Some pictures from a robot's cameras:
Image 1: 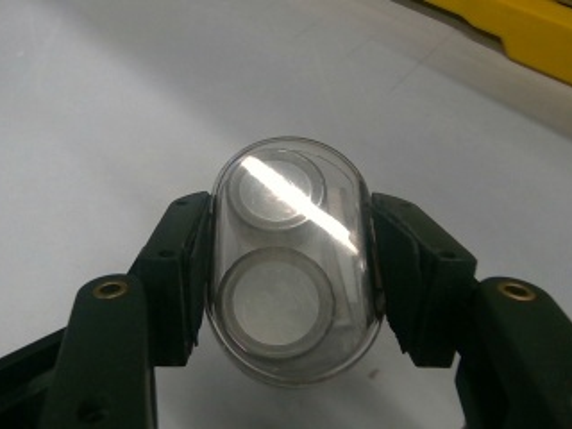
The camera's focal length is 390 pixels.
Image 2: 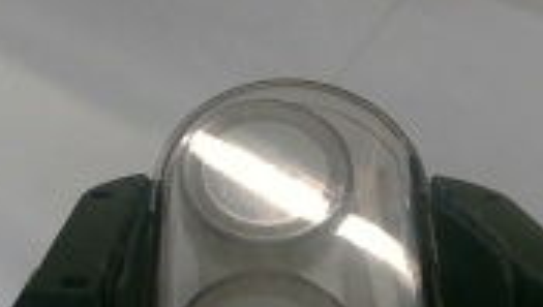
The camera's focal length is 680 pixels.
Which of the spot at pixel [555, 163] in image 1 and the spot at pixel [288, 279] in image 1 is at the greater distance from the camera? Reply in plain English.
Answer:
The spot at pixel [555, 163] in image 1, it's more distant.
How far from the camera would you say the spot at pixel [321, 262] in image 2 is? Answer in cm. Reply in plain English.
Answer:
Looks like 8.0 cm.
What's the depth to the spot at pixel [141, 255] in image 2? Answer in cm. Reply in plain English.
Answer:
The depth is 8.4 cm.
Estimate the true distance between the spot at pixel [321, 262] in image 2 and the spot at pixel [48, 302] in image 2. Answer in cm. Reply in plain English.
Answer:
About 3.2 cm.
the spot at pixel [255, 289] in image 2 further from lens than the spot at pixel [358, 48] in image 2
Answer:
Nope
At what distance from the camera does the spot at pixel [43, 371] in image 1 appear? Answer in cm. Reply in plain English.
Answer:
Close to 6.2 cm.
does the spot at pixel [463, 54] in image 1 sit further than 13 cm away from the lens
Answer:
Yep
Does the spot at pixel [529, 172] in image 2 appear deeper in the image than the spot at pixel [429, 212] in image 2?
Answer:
Yep
